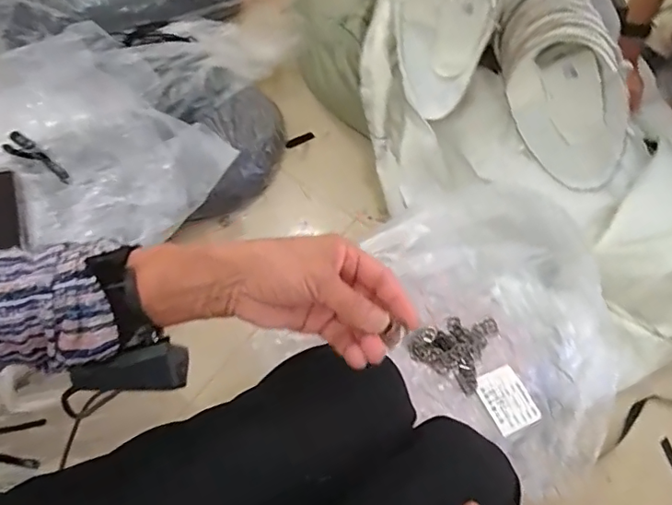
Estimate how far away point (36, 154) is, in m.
0.796
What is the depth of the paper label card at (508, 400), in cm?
63.5
